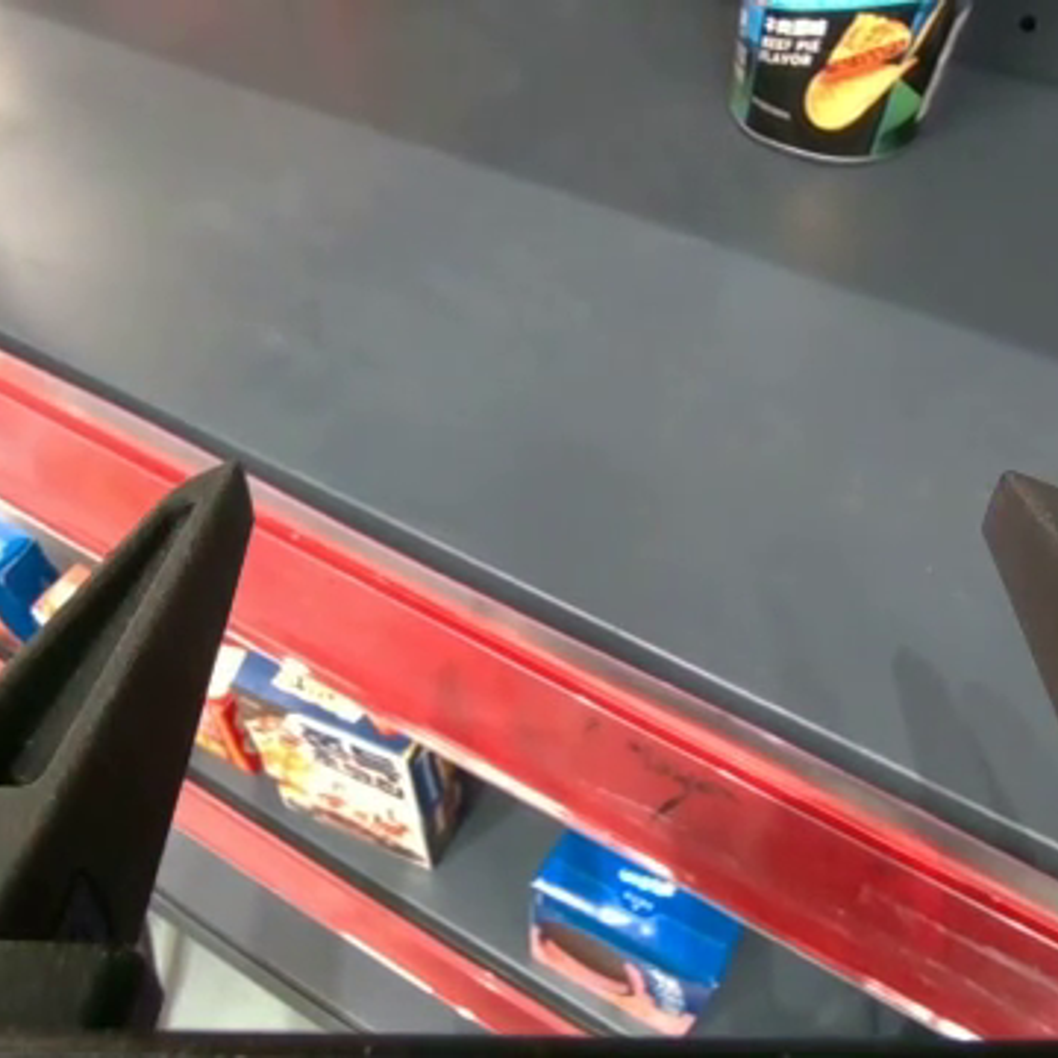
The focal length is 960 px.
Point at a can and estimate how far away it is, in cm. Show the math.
Location: (839, 60)
Edges: (733, 80), (936, 80)
Span in pixels = 936 - 733 = 203 px
Physical span ≈ 6.2 cm
Depth = focal length × physical span / span in pixels = 960 × 6.2 / 203 = 29.3 cm
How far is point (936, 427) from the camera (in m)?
0.240
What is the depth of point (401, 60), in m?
0.340
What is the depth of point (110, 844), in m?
0.083
